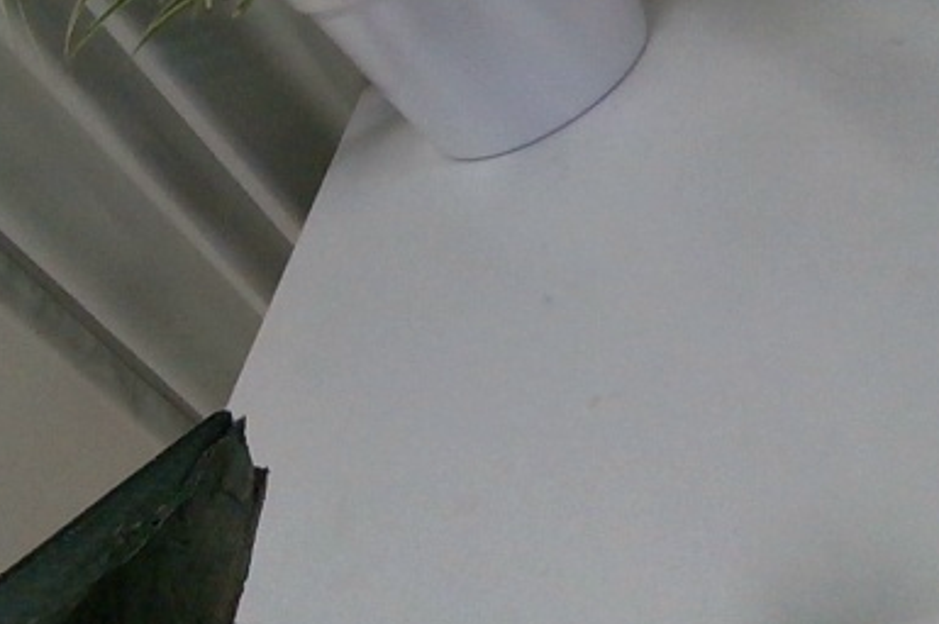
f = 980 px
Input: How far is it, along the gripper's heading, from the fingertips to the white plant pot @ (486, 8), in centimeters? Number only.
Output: 37.4
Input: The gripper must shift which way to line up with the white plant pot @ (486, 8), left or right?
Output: left
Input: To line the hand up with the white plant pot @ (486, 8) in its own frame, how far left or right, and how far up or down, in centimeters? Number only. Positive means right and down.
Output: (-3.7, 5.7)
